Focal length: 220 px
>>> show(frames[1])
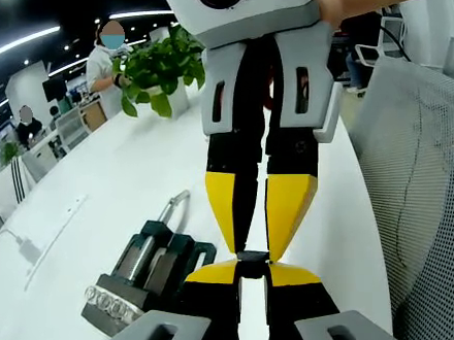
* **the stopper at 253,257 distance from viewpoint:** 0.112 m
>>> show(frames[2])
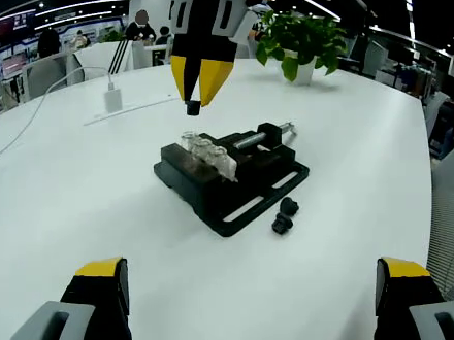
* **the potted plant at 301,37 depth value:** 0.635 m
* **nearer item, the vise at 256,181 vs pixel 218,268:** pixel 218,268
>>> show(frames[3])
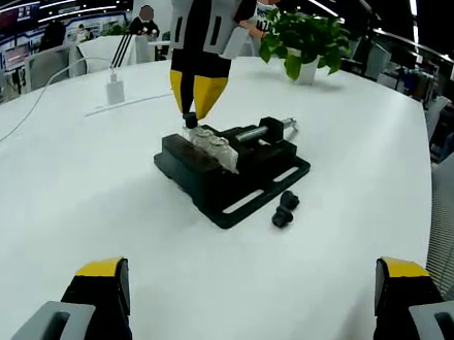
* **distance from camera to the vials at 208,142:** 0.215 m
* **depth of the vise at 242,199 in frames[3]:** 0.221 m
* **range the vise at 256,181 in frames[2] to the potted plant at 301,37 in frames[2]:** 0.664 m
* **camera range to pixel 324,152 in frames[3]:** 0.321 m
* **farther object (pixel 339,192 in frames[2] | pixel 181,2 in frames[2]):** pixel 339,192 in frames[2]
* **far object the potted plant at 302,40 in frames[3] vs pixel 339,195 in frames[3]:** the potted plant at 302,40 in frames[3]
